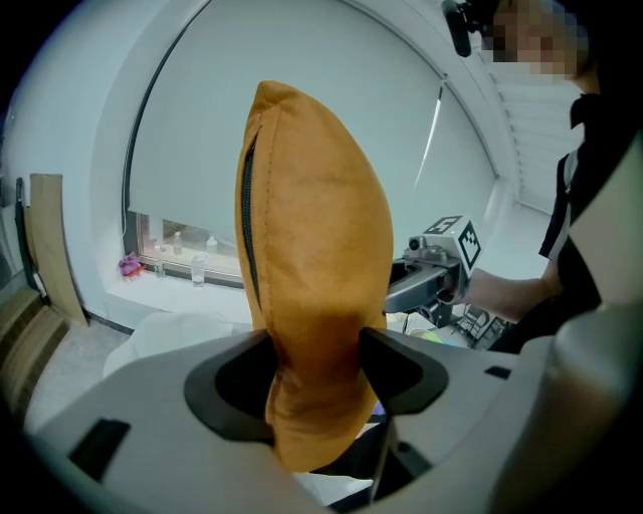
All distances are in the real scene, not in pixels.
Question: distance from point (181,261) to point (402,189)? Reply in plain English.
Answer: Straight-line distance, point (181,261) to point (402,189): 1639 mm.

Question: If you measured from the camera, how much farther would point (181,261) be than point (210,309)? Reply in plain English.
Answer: Along the optical axis, point (181,261) lies beyond point (210,309) by 190 mm.

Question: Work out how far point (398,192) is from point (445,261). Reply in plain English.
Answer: The vector from point (398,192) to point (445,261) has a length of 944 mm.

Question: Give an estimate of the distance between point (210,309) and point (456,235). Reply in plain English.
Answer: Straight-line distance, point (210,309) to point (456,235): 971 mm.

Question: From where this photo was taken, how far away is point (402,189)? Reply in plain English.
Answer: From the viewpoint of this photo, point (402,189) is 912 mm away.

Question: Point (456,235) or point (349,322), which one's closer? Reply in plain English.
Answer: Of point (456,235) and point (349,322), the one nearer the lens is point (349,322).

